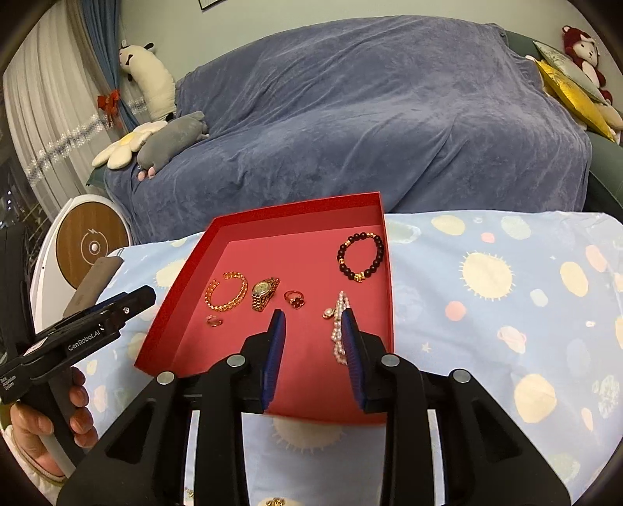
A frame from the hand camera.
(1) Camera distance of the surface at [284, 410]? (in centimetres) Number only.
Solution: 16.9
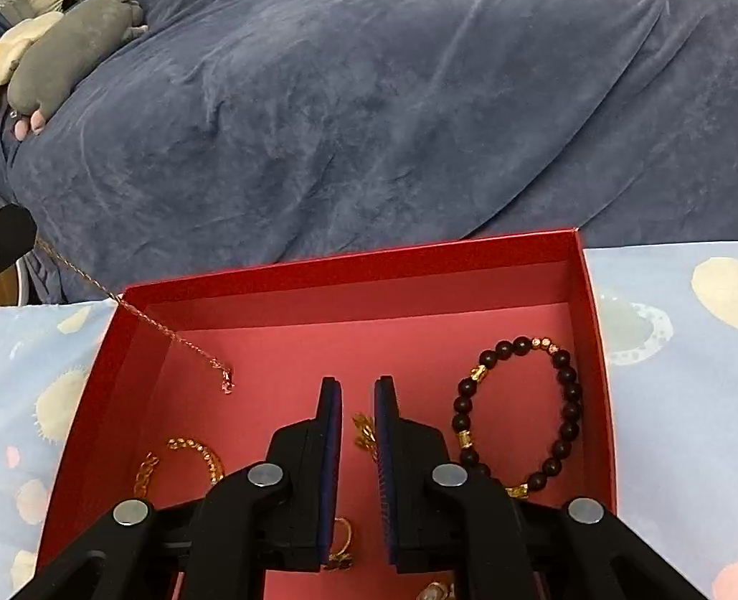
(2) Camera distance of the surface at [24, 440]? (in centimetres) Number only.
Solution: 25.4
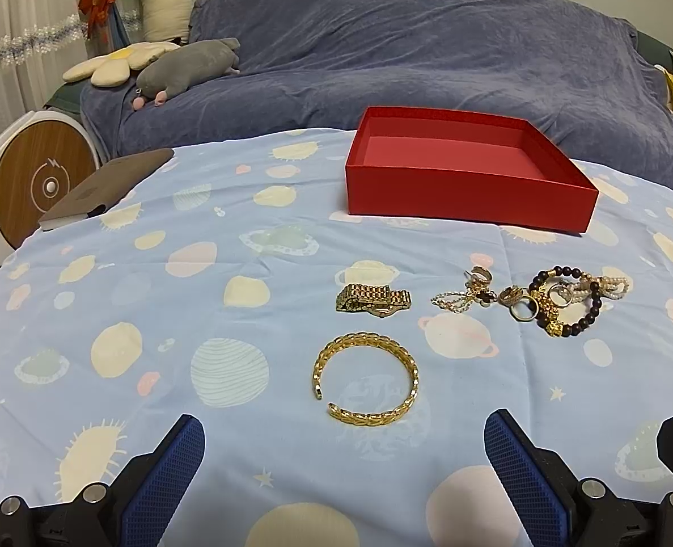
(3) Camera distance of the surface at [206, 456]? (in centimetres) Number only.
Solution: 15.3
